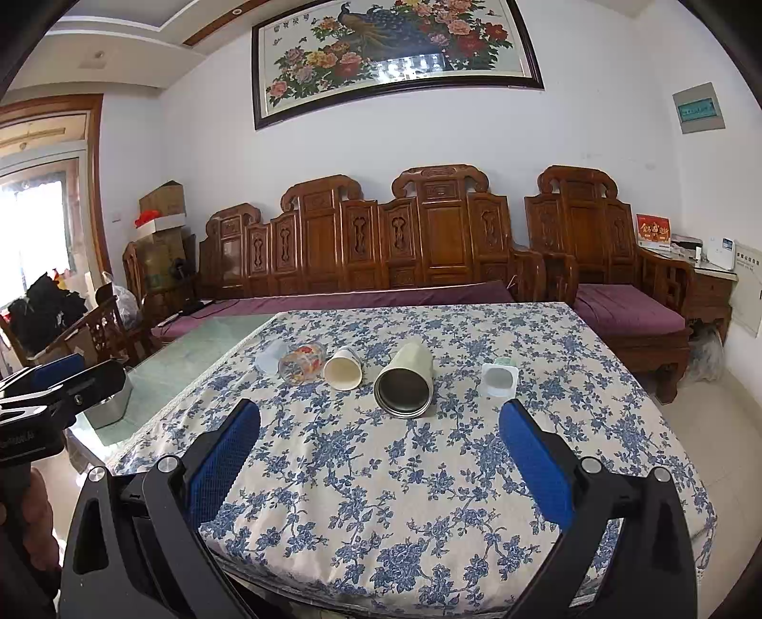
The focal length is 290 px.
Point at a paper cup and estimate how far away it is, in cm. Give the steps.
Position in the image: (344, 368)
Edge pixels: (330, 385), (359, 356)
Size in the image = √((359 − 330)² + (385 − 356)²) = 41 px
Real size ≈ 7.9 cm
Depth = focal length × real size / size in the image = 290 × 7.9 / 41 = 55.9 cm
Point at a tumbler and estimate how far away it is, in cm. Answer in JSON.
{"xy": [406, 381], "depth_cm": 46.4}
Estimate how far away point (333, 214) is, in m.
1.619
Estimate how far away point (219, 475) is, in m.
0.075
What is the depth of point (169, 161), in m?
1.798
